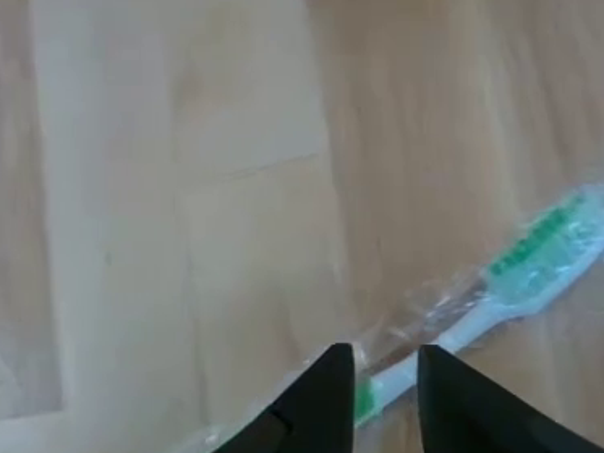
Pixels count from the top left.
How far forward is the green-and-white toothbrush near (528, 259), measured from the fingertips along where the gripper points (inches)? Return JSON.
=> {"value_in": 0.7}
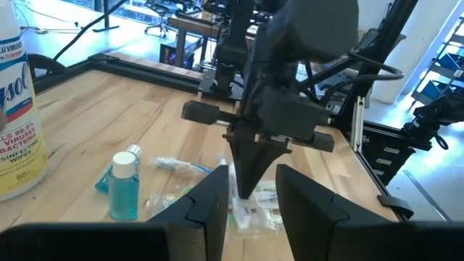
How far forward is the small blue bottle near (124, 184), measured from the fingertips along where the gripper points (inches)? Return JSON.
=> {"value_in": 4.9}
